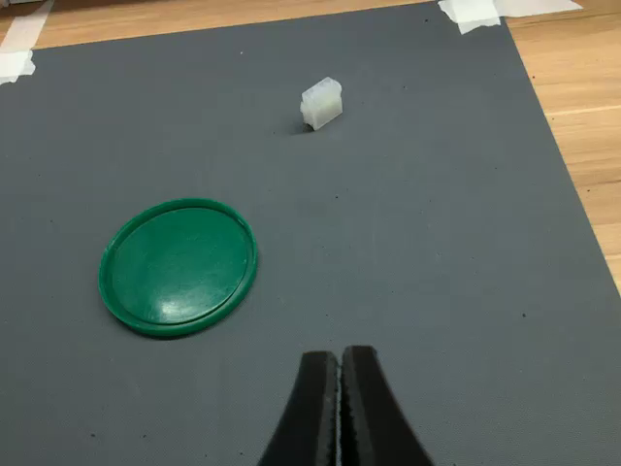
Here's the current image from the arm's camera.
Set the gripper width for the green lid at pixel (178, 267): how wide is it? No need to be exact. 0.09 meters
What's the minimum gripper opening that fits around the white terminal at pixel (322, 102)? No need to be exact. 0.03 meters
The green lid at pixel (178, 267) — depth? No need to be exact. 0.33 meters
